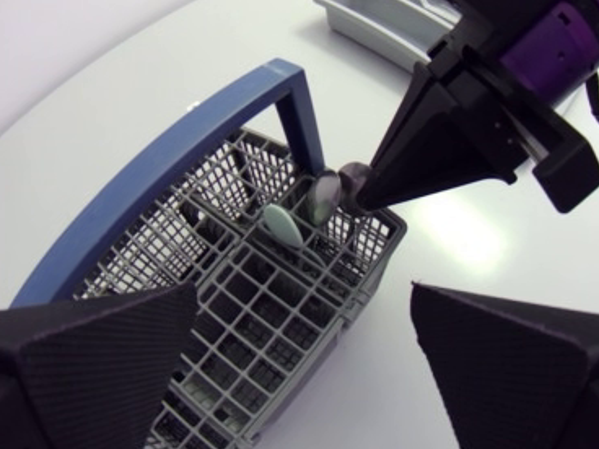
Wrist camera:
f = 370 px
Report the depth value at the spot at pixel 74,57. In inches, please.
19.6 inches
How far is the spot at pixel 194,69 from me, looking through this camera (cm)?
46.9 centimetres
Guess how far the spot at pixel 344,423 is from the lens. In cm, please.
26.5 centimetres
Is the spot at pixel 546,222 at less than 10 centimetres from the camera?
No
